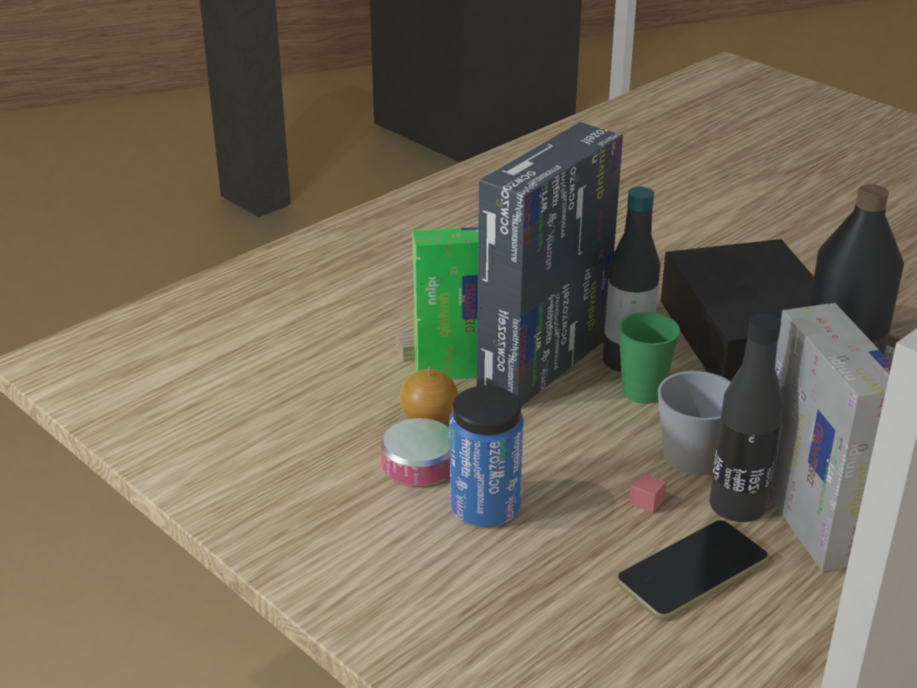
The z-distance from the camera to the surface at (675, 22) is 462cm.
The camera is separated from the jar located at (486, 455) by 134cm.
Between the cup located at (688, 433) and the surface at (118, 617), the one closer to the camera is the cup located at (688, 433).
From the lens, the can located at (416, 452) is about 145cm away.
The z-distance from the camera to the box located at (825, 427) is 129cm.
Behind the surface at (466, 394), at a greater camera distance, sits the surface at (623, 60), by 206cm.
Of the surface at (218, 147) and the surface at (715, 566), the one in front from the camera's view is the surface at (715, 566).
